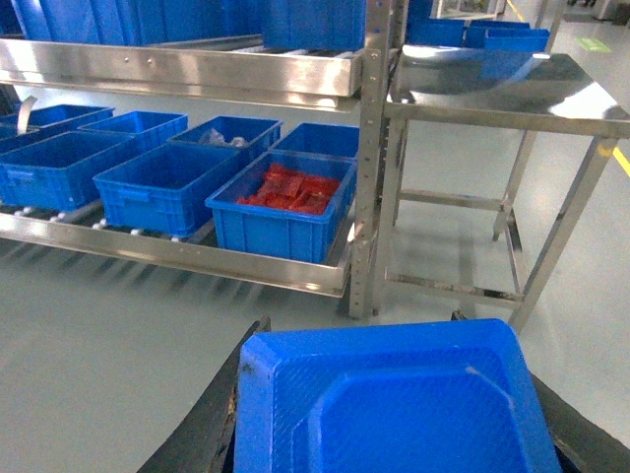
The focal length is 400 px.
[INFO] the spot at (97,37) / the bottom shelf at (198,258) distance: 61.9 centimeters
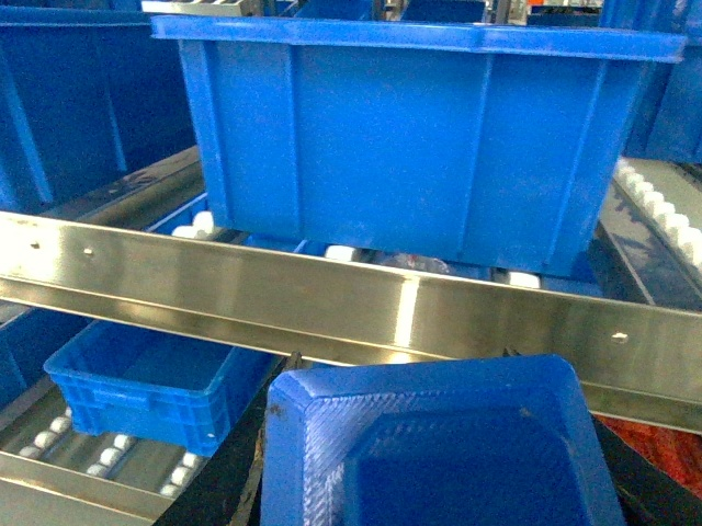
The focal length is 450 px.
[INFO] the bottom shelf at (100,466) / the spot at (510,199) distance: 81.4 centimeters
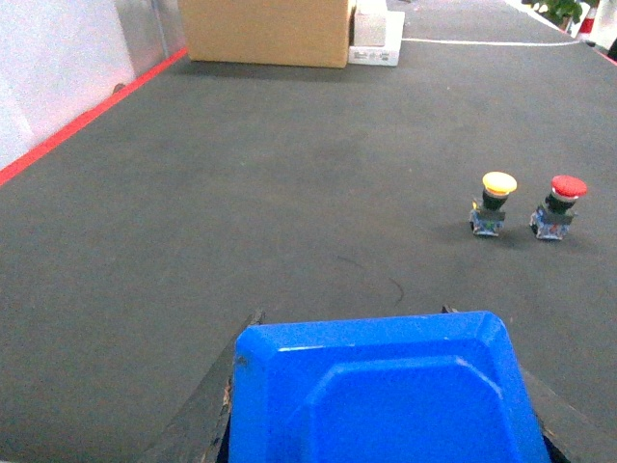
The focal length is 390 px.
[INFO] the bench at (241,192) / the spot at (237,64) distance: 66.3 centimeters
